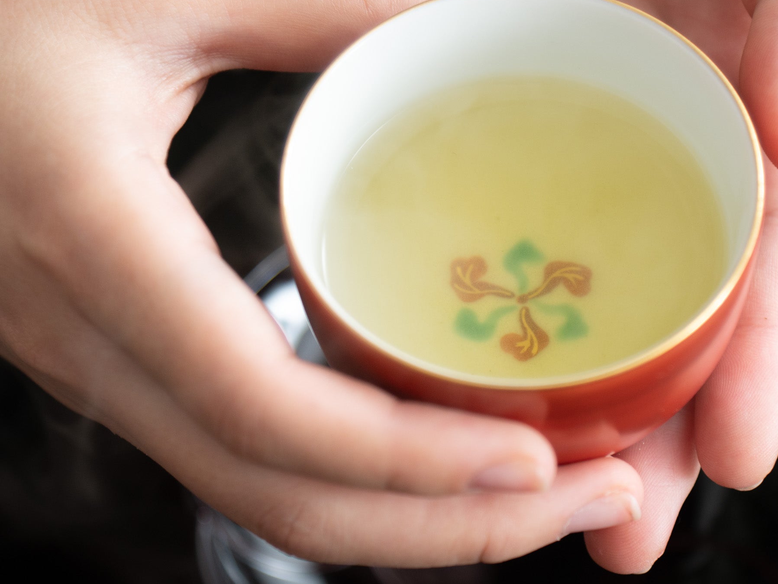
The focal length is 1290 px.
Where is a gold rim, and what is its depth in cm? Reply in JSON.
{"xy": [577, 375], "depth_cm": 18.5}
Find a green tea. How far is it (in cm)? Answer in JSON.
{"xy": [523, 229], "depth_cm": 23.7}
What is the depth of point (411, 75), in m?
0.24
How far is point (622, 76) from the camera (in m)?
0.24
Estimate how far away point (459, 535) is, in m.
0.22
